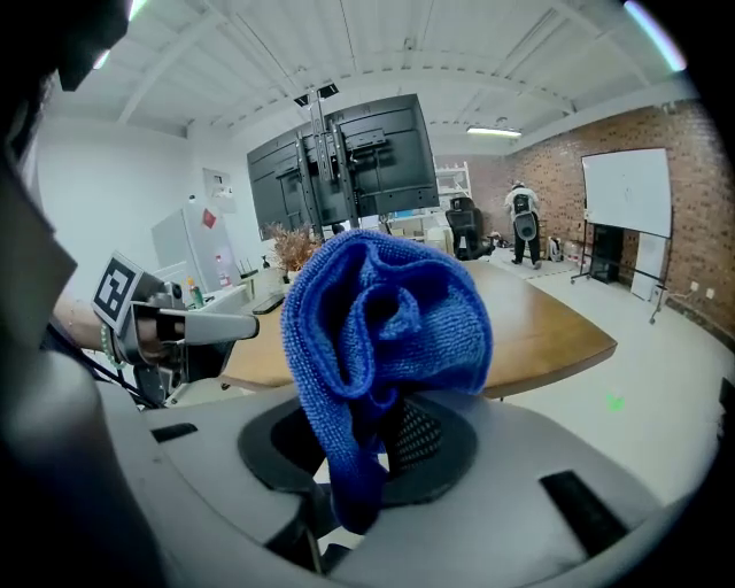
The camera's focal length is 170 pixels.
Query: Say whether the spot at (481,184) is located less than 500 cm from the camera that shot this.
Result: yes
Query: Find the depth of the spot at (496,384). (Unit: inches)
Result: 6.3 in
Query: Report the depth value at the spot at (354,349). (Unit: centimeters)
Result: 6.7 cm
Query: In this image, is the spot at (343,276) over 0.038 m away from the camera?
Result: yes
